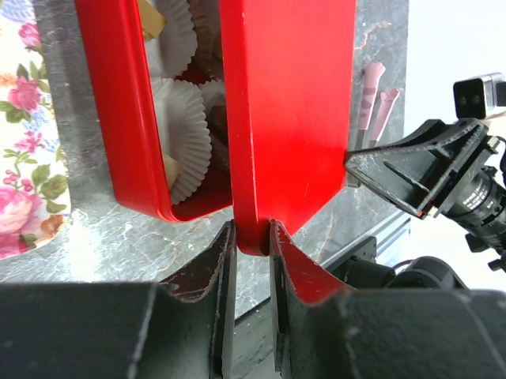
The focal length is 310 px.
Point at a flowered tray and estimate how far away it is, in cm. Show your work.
Location: (34, 189)
Edge pixels: (35, 21), (35, 248)
Span in pixels = 248 - 21 = 227 px
Real span ≈ 11.4 cm
Distance from the camera = focal length × real span / span in pixels = 310 × 11.4 / 227 = 15.6 cm
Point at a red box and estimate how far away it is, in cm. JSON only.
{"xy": [288, 47], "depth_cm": 16.1}
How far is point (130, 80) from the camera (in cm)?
15.7
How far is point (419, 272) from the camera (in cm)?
37.3
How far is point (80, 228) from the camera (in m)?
0.19
